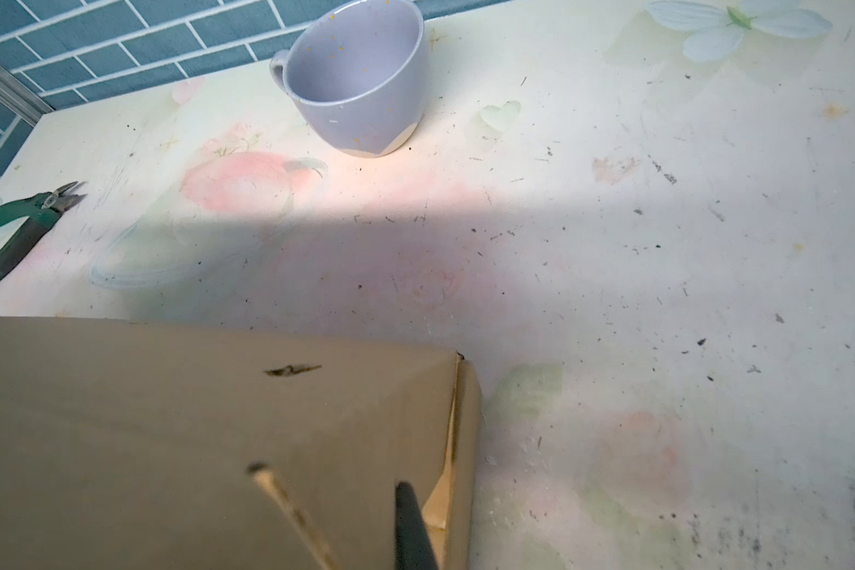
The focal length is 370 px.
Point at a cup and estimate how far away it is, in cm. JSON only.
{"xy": [349, 73], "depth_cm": 35.1}
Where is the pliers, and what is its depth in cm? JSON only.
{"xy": [42, 208], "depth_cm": 46.7}
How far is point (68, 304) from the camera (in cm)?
39.2
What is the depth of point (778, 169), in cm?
24.0
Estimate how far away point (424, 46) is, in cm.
28.0
